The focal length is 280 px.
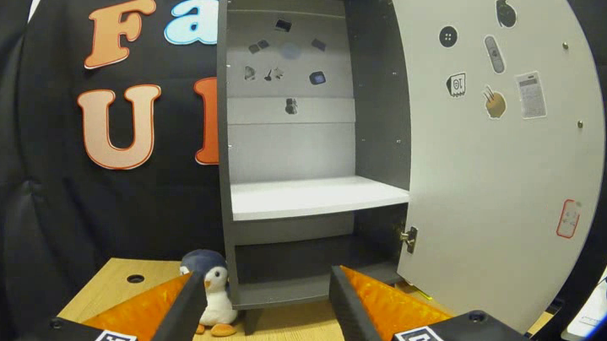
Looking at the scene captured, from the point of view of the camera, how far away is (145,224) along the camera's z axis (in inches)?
33.43

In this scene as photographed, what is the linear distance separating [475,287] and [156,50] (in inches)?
45.06

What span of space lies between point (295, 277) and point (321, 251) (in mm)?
145

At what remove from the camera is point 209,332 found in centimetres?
50.5

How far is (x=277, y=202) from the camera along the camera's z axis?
48.9cm

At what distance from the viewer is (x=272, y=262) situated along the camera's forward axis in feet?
2.056

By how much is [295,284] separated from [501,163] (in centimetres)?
45.9

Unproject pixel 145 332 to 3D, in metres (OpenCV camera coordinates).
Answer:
(-0.058, 0.075, 0.076)

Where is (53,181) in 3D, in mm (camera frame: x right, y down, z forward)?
(-925, 68, 701)

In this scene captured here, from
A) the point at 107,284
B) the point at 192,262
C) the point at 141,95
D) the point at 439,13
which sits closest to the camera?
the point at 439,13

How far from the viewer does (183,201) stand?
0.873 m

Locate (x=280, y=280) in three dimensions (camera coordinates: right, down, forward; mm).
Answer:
(-42, 270, 544)

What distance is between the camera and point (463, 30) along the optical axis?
0.324 meters

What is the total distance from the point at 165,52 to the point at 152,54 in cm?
5.1

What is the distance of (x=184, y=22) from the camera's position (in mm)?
793

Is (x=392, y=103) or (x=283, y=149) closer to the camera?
(x=392, y=103)

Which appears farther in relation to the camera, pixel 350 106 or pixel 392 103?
pixel 350 106

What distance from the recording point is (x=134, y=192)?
0.819 m

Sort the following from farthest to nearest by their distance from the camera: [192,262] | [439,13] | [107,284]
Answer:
1. [107,284]
2. [192,262]
3. [439,13]

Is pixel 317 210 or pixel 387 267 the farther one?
pixel 387 267

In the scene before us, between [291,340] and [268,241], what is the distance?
0.327 meters

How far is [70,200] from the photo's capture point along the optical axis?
0.760 m

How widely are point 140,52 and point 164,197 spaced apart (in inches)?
23.74
